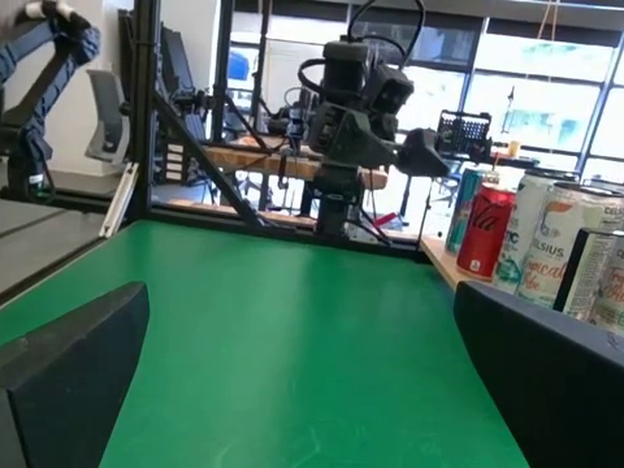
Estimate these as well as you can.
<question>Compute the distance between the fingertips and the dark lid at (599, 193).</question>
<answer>449 millimeters</answer>
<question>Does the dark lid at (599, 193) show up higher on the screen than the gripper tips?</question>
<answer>yes</answer>
